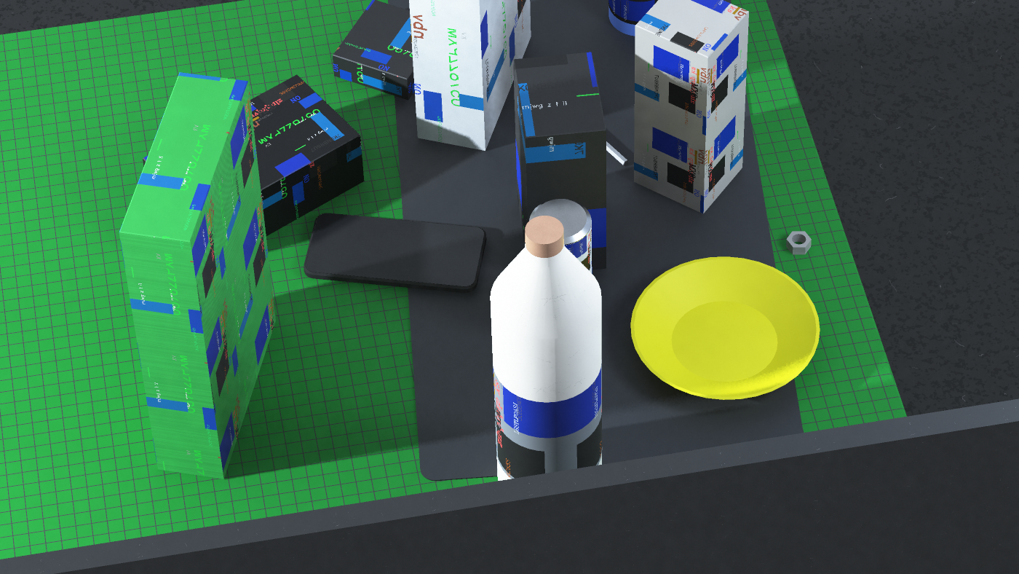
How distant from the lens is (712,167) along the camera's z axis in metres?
2.973

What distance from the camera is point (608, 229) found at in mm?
2994

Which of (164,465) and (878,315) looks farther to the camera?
(878,315)

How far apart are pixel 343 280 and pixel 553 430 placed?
0.347 metres

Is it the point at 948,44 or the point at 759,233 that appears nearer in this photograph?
the point at 759,233

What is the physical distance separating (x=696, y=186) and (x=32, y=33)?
67.1cm

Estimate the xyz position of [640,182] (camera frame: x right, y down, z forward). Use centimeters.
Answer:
(11.9, -9.5, 302.6)

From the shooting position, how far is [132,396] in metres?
2.879

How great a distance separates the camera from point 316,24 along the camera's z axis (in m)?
3.180

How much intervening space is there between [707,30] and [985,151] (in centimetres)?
109.6

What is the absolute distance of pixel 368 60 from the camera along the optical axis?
310.3 cm

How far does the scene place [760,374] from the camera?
2.870 meters

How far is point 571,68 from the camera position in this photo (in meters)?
2.879

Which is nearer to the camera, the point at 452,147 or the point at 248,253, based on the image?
the point at 248,253

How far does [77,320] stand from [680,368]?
0.534 metres

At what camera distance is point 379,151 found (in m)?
3.067

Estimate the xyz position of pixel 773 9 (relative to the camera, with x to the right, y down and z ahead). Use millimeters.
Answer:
(322, -338, 4066)
